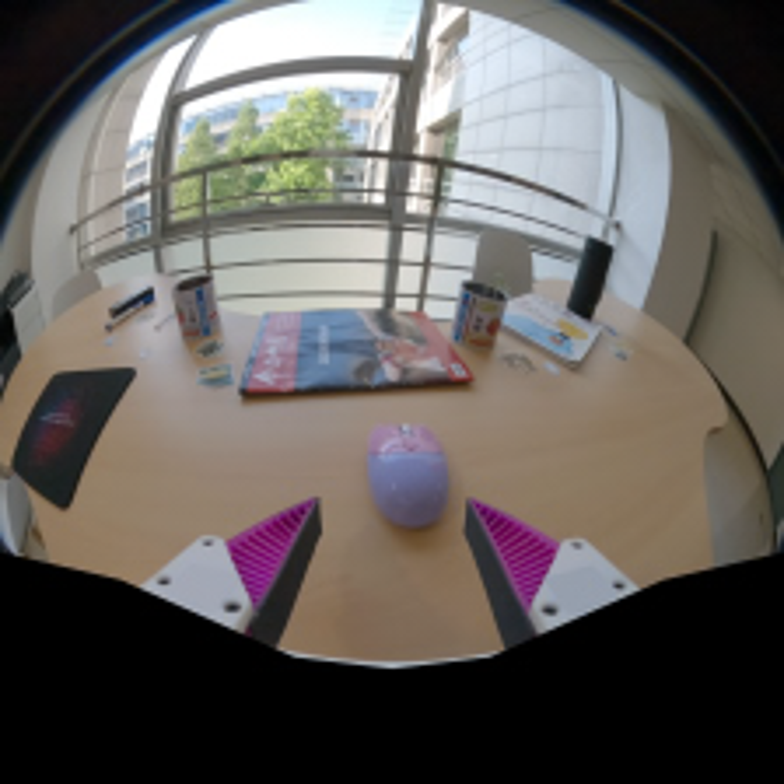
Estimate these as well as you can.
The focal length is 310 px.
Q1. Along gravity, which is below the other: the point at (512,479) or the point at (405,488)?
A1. Of the point at (512,479) and the point at (405,488), the point at (512,479) is lower.

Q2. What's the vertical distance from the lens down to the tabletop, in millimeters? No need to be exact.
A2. The camera is 219 millimeters above the tabletop.

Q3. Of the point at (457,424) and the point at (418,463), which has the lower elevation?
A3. The one that's lower is the point at (457,424).

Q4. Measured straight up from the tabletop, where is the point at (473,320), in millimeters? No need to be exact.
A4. The point at (473,320) is 45 millimeters above the tabletop.

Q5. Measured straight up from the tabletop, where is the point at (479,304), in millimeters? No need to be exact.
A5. Measured up from the tabletop, the point at (479,304) is at 69 millimeters.

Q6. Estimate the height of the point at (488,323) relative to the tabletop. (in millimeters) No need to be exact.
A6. Relative to the tabletop, the height of the point at (488,323) is 44 millimeters.

